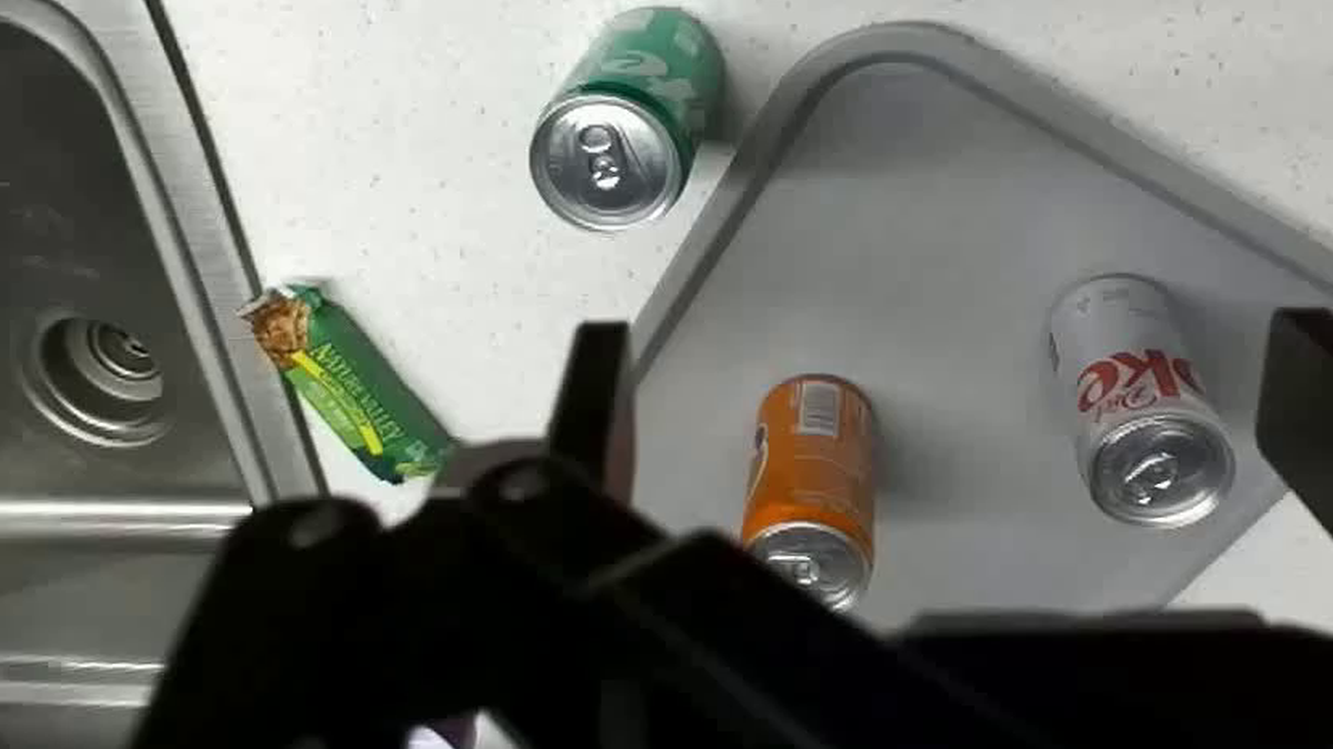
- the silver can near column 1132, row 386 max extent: 11.3cm.
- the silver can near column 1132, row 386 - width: 5.0cm.
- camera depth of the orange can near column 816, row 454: 52.7cm.
